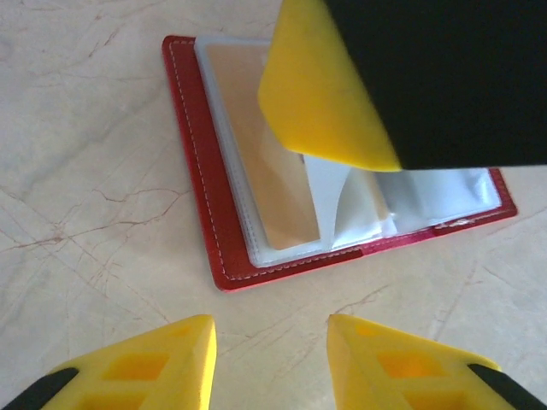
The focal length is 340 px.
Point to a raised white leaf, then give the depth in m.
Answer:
(359,192), 0.135 m

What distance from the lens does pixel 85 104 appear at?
120mm

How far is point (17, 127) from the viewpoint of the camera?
0.11 meters

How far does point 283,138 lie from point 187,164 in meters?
0.06

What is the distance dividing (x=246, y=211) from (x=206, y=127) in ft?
0.12

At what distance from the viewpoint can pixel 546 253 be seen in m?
0.17

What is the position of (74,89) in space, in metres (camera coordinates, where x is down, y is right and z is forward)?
(-0.042, -0.070, 0.120)

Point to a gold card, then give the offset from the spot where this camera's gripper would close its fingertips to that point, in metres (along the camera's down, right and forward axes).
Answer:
(273, 162), offset (-0.052, 0.001, 0.035)

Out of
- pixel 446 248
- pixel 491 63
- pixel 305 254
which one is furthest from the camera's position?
pixel 446 248

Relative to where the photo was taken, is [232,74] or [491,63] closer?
[491,63]

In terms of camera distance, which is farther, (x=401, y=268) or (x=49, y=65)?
(x=401, y=268)

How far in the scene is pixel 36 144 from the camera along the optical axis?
0.363 ft

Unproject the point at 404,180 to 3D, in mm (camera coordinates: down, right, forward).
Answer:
(-11, 59, 145)

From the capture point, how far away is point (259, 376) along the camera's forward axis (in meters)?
0.11

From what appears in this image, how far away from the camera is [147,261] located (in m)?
0.11

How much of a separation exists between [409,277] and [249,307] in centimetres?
7.1

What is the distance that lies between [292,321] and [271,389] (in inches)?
0.91

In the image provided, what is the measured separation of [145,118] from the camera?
126mm

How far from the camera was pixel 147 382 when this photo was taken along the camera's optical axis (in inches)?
2.31
